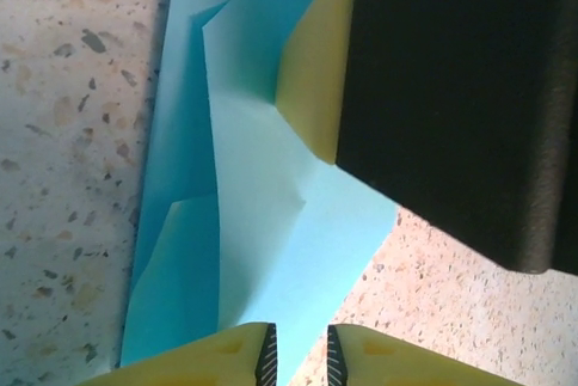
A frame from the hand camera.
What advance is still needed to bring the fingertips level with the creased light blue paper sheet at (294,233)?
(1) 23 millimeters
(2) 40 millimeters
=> (2) 40 millimeters
